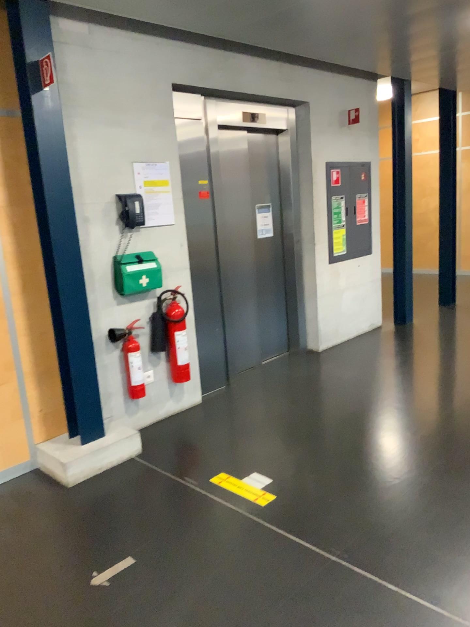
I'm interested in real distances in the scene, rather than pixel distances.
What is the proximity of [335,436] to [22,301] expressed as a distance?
2052 millimetres

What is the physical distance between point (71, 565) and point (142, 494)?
1.90ft

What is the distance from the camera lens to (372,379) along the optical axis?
4.16 m

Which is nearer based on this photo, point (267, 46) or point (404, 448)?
point (404, 448)

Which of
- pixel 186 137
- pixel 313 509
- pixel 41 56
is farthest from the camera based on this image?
pixel 186 137

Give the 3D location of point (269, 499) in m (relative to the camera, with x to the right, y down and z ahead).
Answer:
(0.18, 0.97, 2.63)

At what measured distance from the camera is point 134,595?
2.04 metres

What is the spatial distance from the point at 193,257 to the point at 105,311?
0.86 metres

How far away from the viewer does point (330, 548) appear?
87.7 inches

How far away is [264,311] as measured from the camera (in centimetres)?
495

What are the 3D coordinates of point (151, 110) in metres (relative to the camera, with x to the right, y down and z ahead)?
(-0.55, -1.31, 3.49)

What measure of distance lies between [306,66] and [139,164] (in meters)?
1.98

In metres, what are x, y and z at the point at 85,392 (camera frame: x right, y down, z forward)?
(-0.88, 0.51, 3.11)

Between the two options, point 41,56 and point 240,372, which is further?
point 240,372

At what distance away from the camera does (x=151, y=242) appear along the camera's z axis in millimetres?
3578

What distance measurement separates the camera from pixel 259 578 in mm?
2084

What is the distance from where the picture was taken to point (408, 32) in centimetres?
372

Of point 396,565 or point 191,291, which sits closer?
point 396,565

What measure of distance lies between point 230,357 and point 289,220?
4.71 ft

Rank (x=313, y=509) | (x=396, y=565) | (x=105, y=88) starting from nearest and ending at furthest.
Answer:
(x=396, y=565) < (x=313, y=509) < (x=105, y=88)

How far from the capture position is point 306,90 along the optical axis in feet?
15.1

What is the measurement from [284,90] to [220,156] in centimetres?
84

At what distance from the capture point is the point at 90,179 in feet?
10.5
